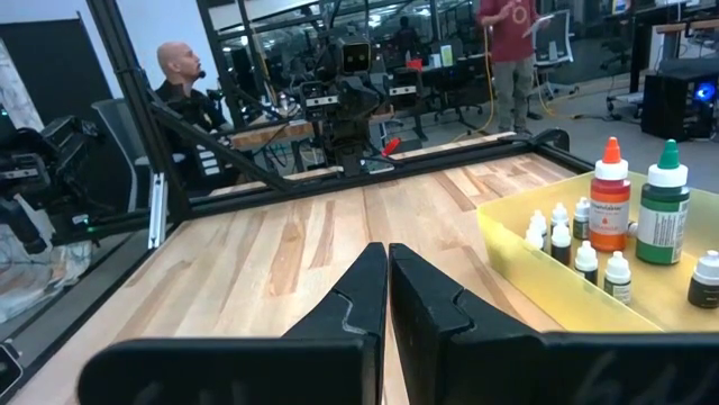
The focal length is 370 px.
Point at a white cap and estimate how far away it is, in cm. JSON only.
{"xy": [585, 262], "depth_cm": 33.1}
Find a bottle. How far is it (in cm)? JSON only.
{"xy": [665, 190], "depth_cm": 32.7}
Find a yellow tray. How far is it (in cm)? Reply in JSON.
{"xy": [575, 303], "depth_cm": 27.8}
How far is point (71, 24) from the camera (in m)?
2.60
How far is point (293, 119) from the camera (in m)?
1.76
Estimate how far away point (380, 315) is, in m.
0.07
